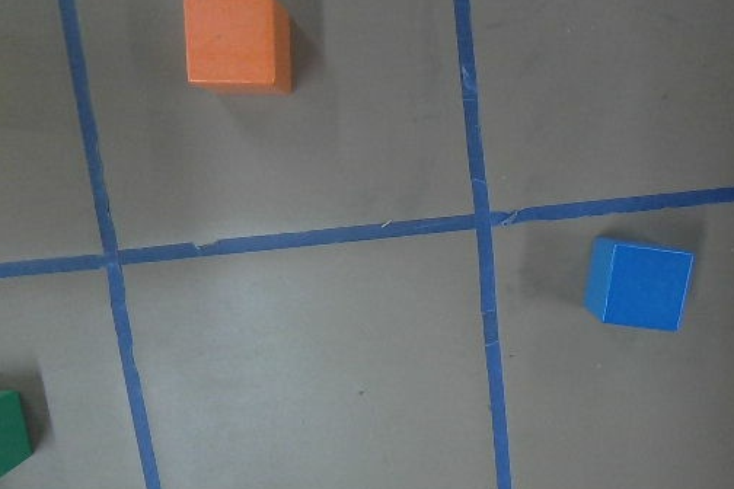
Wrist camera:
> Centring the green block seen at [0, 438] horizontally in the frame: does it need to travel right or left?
right
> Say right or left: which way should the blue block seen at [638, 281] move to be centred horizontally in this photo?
left
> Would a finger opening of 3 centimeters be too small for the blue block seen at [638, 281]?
yes
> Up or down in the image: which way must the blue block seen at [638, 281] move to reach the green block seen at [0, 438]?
down
